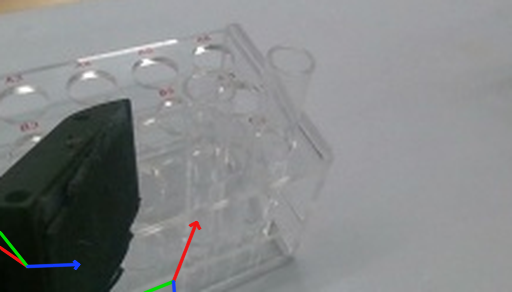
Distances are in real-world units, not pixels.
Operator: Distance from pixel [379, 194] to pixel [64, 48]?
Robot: Approximately 0.197 meters.
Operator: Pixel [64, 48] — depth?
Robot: It's about 0.301 meters away.
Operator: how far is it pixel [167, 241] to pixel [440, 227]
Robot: About 0.143 meters, straight-line.
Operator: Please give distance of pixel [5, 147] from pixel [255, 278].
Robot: The distance is about 0.113 meters.
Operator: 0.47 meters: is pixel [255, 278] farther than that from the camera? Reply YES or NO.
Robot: NO
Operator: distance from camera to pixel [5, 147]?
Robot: 0.166 meters, roughly.
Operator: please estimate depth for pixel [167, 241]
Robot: It's about 0.181 meters away.
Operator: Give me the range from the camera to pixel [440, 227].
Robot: 0.253 meters from the camera.
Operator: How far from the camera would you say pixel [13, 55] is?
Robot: Maybe 0.291 meters.
